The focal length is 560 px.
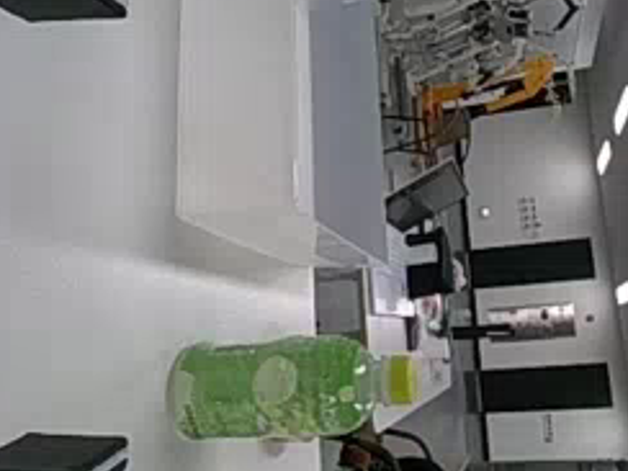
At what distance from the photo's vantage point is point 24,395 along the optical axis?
0.995ft

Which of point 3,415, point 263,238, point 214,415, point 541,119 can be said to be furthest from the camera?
point 541,119

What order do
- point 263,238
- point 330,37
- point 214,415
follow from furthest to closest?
point 330,37 → point 263,238 → point 214,415

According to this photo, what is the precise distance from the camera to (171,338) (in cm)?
41.4

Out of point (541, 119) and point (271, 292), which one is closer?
point (271, 292)

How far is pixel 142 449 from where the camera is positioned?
376 millimetres

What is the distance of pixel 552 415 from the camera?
8017mm

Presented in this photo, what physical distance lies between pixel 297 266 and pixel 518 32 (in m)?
4.131

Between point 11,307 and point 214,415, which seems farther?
point 214,415

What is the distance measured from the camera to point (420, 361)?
1679 mm

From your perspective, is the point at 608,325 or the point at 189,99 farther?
the point at 608,325

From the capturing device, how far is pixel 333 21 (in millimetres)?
678

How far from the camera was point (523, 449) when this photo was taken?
26.766ft

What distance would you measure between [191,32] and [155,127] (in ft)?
0.302

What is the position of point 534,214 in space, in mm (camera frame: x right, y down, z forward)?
(3125, -293, 7582)

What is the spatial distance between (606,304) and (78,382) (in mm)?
8462

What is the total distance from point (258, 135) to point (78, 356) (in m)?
0.180

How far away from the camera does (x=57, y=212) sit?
333 mm

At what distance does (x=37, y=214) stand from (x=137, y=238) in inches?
3.06

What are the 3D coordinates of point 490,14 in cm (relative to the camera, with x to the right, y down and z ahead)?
(132.2, -167.1, 401.6)

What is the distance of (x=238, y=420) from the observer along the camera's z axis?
1.254 ft

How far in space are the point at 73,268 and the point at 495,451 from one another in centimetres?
903.3

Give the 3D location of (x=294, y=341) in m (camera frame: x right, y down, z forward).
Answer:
(-0.012, 0.072, 0.392)
